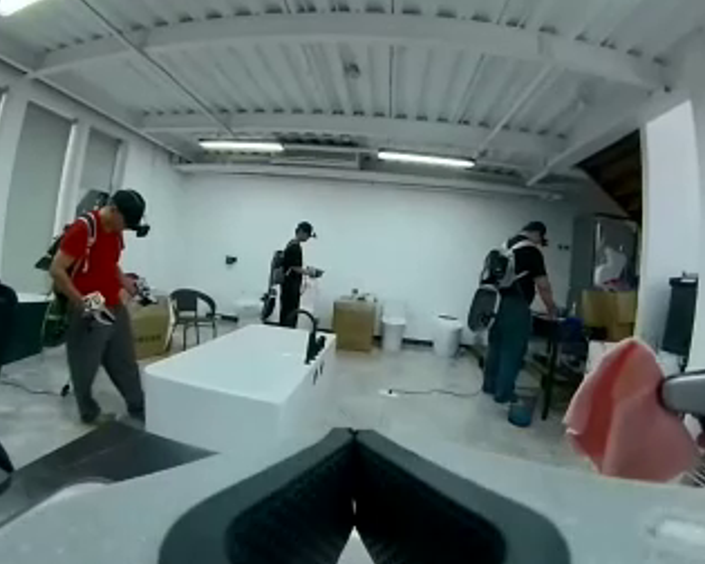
Camera distance of the surface at 292,19? Reply in plain English.
The surface at 292,19 appears at a camera distance of 1.98 m.
the depth at the surface at 462,153? Reply in plain English.
The camera sees the surface at 462,153 at a depth of 4.19 m.
Tell me how far into the scene the surface at 251,86 sits, measured from the camera. Reply in plain English.
The surface at 251,86 has a depth from the camera of 3.15 m.
Need depth of the surface at 137,399 from the camera. Reply in plain English.
Seen from the camera, the surface at 137,399 lies at a depth of 2.00 m.
How far back is the surface at 558,146 relative to the surface at 117,442, as seen by the camera? Reply in plain English.
With the surface at 117,442 set to zero depth, the surface at 558,146 sits at 2.86 m.
